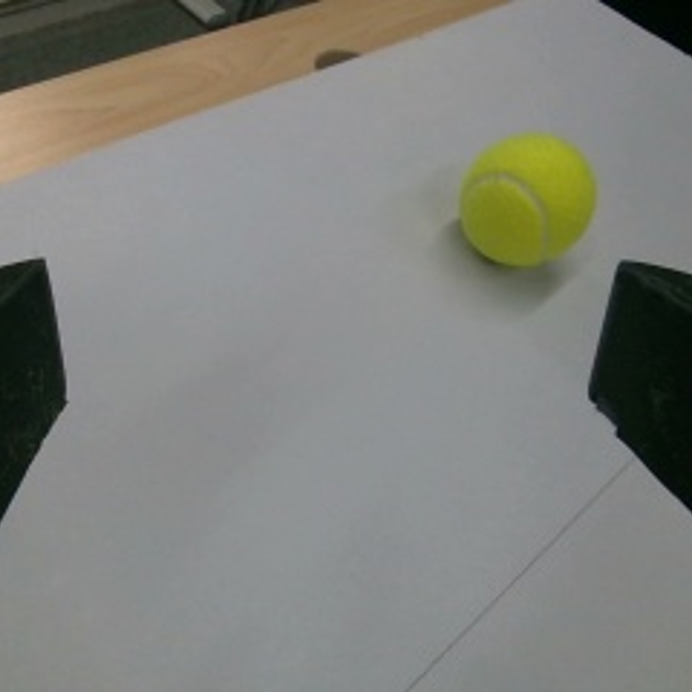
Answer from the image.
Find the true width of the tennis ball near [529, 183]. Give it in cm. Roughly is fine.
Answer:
6 cm
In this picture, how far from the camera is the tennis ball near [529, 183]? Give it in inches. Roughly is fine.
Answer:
12 in
